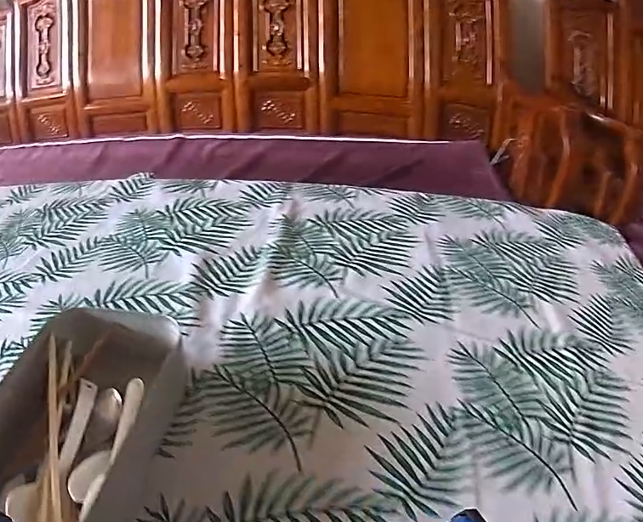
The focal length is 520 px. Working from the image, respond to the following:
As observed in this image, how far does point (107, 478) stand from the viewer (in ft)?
0.865

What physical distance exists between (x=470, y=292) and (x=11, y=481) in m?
0.462

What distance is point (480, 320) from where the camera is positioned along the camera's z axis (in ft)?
1.642

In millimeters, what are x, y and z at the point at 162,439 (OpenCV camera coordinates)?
(-114, 128, 350)

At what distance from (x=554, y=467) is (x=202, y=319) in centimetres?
33.6

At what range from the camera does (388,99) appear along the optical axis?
1307mm

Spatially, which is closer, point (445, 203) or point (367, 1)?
point (445, 203)

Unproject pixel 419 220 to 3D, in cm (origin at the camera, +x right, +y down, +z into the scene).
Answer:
(12.8, -5.5, 67.7)

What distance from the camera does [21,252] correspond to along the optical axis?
599 mm

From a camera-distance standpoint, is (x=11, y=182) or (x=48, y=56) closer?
(x=11, y=182)

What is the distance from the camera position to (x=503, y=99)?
1218mm

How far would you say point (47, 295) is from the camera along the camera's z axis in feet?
1.693

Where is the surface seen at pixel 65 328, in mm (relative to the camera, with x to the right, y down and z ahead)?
(-214, 51, 400)

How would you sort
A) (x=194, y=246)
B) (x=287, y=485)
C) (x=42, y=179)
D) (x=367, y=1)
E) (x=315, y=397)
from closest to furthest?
(x=287, y=485), (x=315, y=397), (x=194, y=246), (x=42, y=179), (x=367, y=1)

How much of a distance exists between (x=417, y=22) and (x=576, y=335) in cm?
101.1

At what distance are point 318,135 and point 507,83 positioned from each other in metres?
0.499

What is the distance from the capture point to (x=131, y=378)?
39.9 centimetres

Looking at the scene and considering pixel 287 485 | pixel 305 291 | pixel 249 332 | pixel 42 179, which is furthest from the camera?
pixel 42 179

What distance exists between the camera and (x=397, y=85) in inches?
50.92

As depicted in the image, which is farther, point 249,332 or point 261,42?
point 261,42

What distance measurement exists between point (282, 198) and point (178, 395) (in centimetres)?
38.8

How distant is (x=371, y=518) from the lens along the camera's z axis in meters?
0.309

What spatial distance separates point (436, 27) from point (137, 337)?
115.6 cm
